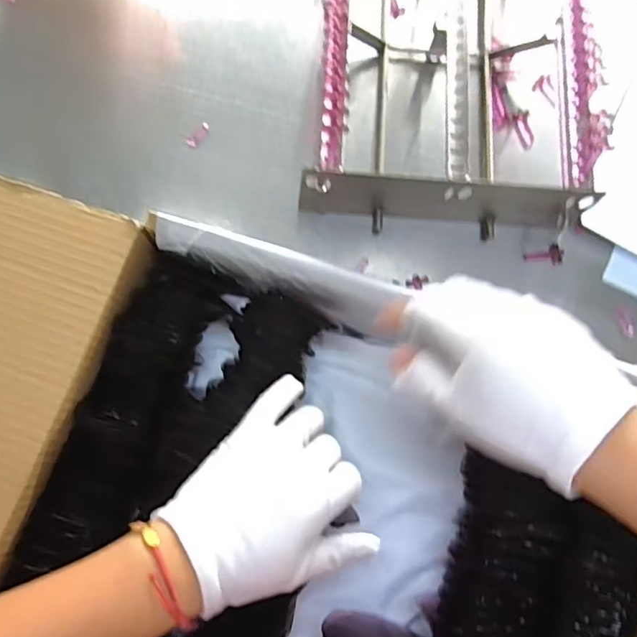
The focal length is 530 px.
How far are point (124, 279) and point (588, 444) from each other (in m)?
0.299

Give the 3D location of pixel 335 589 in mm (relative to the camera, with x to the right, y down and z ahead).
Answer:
(11, 195, 374)

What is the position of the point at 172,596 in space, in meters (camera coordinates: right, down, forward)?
(-0.075, 0.143, 0.262)

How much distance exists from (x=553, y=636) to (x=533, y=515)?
76 millimetres

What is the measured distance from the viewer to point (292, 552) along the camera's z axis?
29.7 centimetres

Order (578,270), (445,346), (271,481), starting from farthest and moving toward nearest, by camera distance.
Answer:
1. (578,270)
2. (271,481)
3. (445,346)

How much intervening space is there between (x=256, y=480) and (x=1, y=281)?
223 mm

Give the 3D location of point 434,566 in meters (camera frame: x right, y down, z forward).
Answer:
(0.082, 0.180, 0.380)

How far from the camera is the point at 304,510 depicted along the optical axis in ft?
1.012

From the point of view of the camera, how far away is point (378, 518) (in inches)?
15.26

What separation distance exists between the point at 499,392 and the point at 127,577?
20.7cm

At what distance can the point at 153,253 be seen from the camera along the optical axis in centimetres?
39.8

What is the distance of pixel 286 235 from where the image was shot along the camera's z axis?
1.362ft

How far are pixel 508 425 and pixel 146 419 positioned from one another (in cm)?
23.6

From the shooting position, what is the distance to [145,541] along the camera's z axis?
0.272 metres

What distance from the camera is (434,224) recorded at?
17.14 inches

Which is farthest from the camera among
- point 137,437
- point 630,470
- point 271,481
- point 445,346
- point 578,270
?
point 578,270

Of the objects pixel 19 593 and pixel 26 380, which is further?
pixel 26 380

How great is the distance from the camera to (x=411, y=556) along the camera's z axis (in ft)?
1.252

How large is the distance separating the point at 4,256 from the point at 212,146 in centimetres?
17.7

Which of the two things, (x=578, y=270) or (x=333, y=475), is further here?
(x=578, y=270)

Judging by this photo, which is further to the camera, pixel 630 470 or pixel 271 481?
pixel 271 481

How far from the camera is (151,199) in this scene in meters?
0.407
